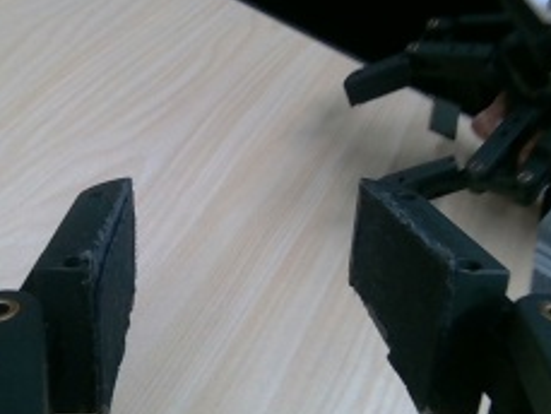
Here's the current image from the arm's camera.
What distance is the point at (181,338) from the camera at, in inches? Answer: Somewhere near 9.6 in.
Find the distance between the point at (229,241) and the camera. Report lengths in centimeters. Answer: Its depth is about 28.8 cm.
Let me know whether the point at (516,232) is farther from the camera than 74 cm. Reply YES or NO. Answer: NO
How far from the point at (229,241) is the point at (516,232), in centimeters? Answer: About 19.9 cm apart.
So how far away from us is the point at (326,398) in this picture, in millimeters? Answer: Around 250 mm.
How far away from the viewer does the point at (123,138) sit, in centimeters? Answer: Depth: 31.1 cm.
